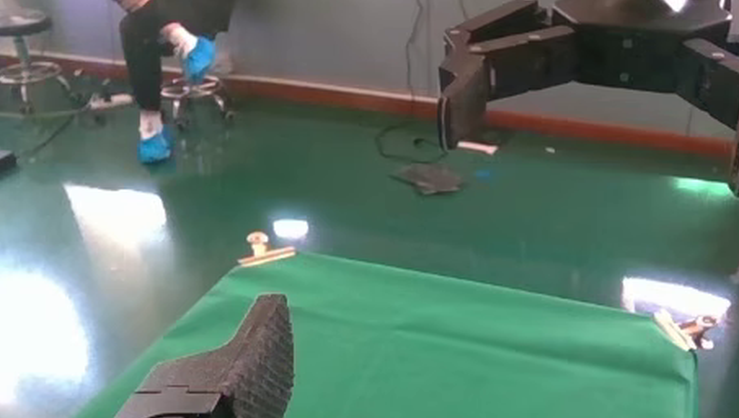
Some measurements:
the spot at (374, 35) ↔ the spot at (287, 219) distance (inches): 47.2
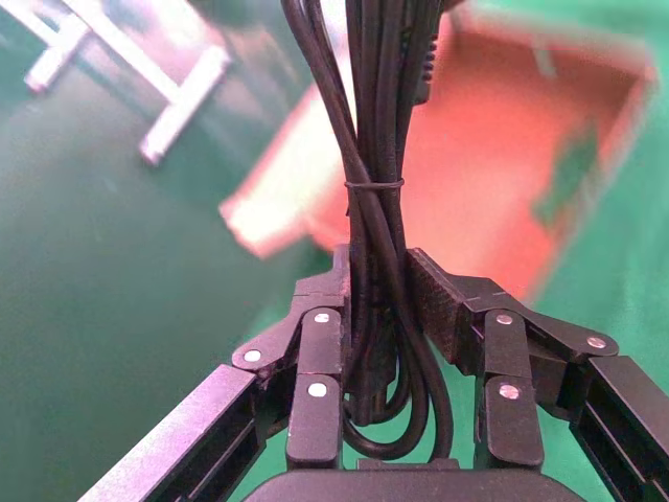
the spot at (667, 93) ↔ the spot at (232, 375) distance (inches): 16.3
